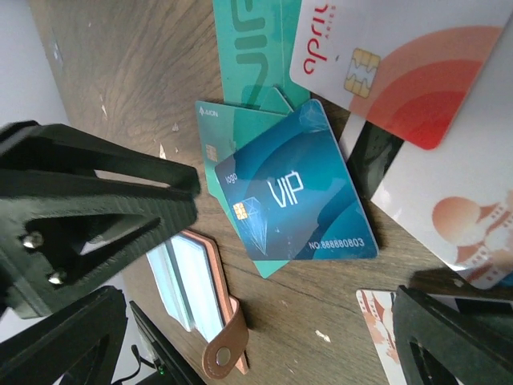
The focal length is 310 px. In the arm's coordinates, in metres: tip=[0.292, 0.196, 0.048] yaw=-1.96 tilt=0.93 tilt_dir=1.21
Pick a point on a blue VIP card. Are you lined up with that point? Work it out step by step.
Blue VIP card: at (287, 186)
Going straight down, the gripper lands at: (337, 261)
Gap right in the picture ≈ -0.028 m
Gap up in the picture ≈ 0.020 m
Picture right, in the arm's axes = (cos(yaw), sin(yaw)) = (cos(-1.96), sin(-1.96)) = (-0.379, -0.925)
Picture up, in the arm's axes = (-sin(yaw), cos(yaw)) = (0.925, -0.379)
Move = gap right · picture right + gap up · picture up = -0.028 · (-0.379, -0.925) + 0.020 · (0.925, -0.379) = (0.029, 0.018) m
New position = tip + move = (0.292, 0.196) + (0.029, 0.018) = (0.321, 0.214) m
Length of the move = √(0.029² + 0.018²) = 0.034 m
Lined up (within 0.02 m)? 0.034 ≥ 0.02, so no
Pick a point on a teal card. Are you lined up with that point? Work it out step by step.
Teal card: at (255, 31)
Going straight down, the gripper lands at: (337, 261)
Gap right in the picture ≈ -0.048 m
Gap up in the picture ≈ 0.074 m
Picture right, in the arm's axes = (cos(yaw), sin(yaw)) = (cos(-1.96), sin(-1.96)) = (-0.379, -0.925)
Picture up, in the arm's axes = (-sin(yaw), cos(yaw)) = (0.925, -0.379)
Move = gap right · picture right + gap up · picture up = -0.048 · (-0.379, -0.925) + 0.074 · (0.925, -0.379) = (0.087, 0.016) m
New position = tip + move = (0.292, 0.196) + (0.087, 0.016) = (0.379, 0.212) m
Length of the move = √(0.087² + 0.016²) = 0.088 m
Lined up (within 0.02 m)? 0.088 ≥ 0.02, so no
